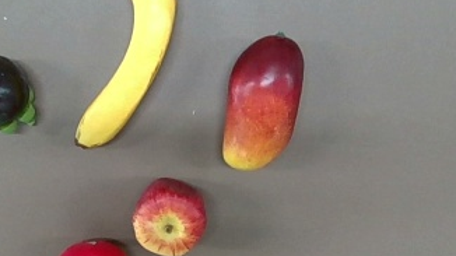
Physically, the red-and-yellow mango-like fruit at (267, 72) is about 115 mm in length.
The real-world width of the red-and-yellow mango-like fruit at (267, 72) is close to 59 mm.
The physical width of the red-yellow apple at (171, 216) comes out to 64 mm.
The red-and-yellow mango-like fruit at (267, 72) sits 445 mm from the camera.
